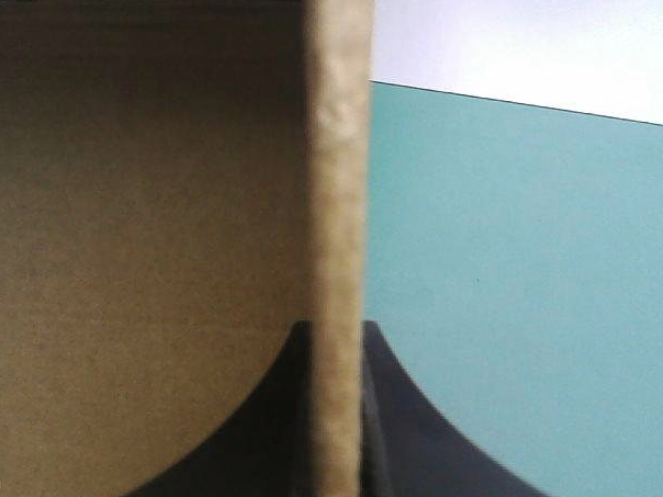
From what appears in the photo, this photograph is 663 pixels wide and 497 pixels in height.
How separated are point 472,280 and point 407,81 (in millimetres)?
244

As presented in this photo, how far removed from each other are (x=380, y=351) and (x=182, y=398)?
0.348 feet

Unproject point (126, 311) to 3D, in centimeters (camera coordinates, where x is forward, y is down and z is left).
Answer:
(18.0, 2.0, 6.7)

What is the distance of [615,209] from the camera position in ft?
1.670

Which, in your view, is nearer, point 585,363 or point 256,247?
point 256,247

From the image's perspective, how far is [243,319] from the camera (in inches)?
7.05

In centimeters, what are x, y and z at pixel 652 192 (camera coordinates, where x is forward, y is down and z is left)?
(51.2, -5.3, -30.0)

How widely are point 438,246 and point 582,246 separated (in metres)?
0.128

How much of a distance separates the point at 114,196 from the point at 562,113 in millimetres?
508

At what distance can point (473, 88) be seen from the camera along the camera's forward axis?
1.909 feet

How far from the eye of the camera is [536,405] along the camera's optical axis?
1.472 ft

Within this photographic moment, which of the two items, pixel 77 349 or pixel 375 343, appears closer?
pixel 375 343

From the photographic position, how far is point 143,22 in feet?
0.535

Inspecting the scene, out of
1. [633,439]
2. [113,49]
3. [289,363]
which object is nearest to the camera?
[289,363]

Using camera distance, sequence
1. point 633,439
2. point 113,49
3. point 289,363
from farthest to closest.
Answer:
point 633,439 > point 113,49 > point 289,363

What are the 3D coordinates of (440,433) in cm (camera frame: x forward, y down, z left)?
(7.9, 2.6, -1.5)

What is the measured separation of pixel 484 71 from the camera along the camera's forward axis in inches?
22.94

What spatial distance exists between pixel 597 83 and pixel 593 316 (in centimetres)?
25.0

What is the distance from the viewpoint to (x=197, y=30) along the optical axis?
0.534ft

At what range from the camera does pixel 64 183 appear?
17.3 centimetres

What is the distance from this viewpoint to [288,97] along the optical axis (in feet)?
0.540

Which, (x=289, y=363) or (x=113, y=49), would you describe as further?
(x=113, y=49)
